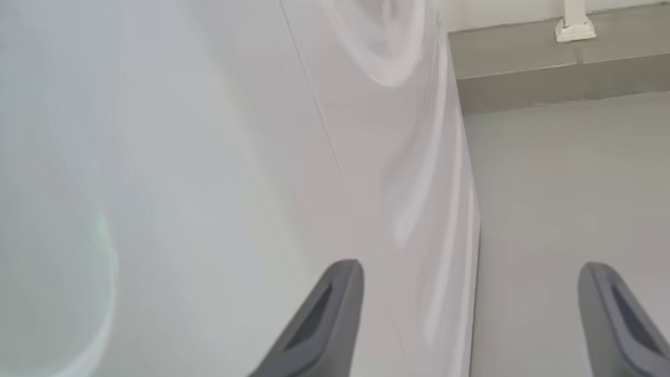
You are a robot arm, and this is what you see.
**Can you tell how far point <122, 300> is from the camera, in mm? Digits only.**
259

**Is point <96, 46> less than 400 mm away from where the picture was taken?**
Yes.

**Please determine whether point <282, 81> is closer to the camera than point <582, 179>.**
Yes.

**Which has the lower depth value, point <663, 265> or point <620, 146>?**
point <663, 265>

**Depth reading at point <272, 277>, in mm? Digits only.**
229

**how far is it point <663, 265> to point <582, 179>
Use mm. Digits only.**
190

